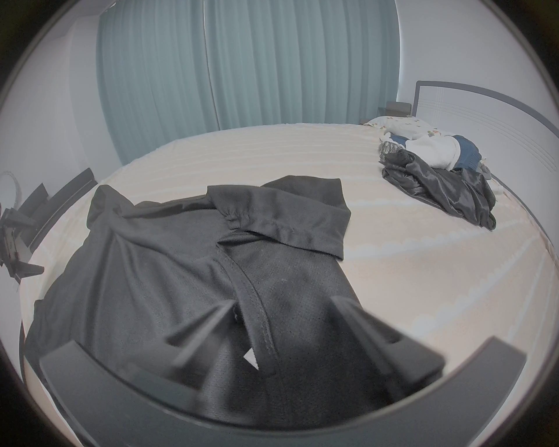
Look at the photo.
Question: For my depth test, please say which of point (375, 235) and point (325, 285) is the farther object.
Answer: point (375, 235)

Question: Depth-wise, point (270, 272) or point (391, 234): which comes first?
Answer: point (270, 272)

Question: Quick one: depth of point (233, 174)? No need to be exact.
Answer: 28 centimetres

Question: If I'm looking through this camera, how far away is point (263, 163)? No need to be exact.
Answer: 31 centimetres

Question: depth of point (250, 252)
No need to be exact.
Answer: 11 centimetres

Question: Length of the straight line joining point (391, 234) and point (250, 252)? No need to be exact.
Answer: 15 centimetres

